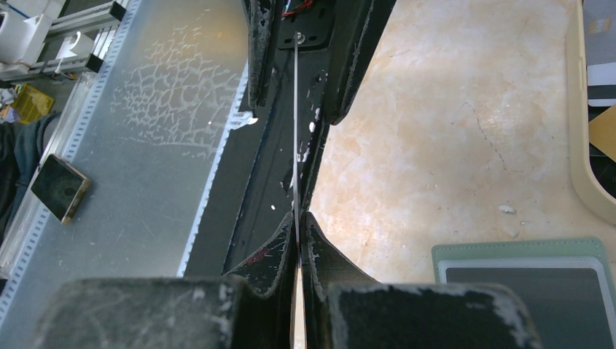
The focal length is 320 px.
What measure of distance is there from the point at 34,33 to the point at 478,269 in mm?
1003

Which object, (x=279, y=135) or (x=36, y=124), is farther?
(x=36, y=124)

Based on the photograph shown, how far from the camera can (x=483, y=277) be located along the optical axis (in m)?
0.21

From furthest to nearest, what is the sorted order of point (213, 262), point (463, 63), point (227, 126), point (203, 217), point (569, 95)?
point (227, 126)
point (203, 217)
point (213, 262)
point (463, 63)
point (569, 95)

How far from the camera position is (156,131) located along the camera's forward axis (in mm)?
463

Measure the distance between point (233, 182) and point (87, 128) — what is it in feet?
1.25

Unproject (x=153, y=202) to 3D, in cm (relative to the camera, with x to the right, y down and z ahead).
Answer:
(-20.5, 3.7, 41.7)

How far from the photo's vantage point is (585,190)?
0.638 ft

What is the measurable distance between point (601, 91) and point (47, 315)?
30.1 centimetres

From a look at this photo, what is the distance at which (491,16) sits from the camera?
28.7 cm

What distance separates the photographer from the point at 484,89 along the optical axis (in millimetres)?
269

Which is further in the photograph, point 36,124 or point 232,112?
point 36,124

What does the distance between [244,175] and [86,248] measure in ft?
0.95

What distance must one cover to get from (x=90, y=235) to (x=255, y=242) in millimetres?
300

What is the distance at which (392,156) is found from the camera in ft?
0.95

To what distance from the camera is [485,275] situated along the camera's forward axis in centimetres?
21.5

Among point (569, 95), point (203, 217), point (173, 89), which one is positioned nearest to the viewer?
point (569, 95)

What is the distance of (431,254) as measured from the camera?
0.24m

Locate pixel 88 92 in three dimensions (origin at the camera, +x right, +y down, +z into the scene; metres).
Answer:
(-0.426, -0.158, 0.607)

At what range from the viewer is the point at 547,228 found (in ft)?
0.72

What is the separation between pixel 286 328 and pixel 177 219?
0.36m

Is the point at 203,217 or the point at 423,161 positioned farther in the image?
the point at 203,217

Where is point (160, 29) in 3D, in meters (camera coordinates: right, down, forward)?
(-0.262, -0.256, 0.554)
